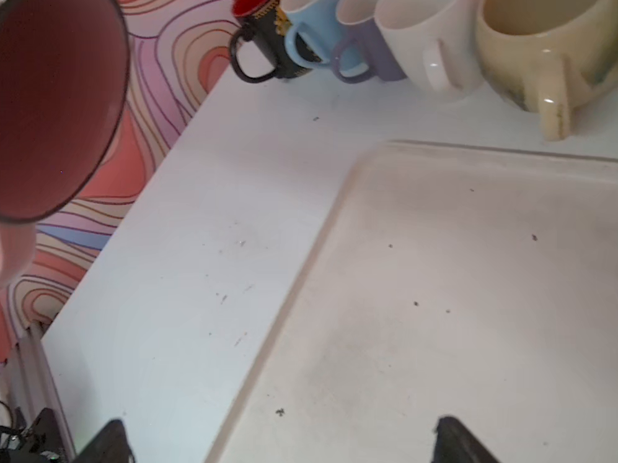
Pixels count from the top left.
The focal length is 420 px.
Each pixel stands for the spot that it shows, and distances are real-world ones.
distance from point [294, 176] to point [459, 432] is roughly 41.6 centimeters
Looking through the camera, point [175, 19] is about 70.2 centimeters away.
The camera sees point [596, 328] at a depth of 27.0 centimeters.
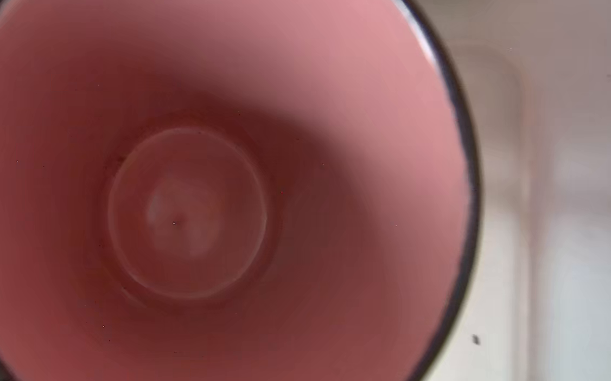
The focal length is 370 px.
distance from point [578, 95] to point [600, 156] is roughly 2.9 centimeters
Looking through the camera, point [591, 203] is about 20.3 centimeters away.
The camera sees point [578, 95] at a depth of 21.3 centimeters.
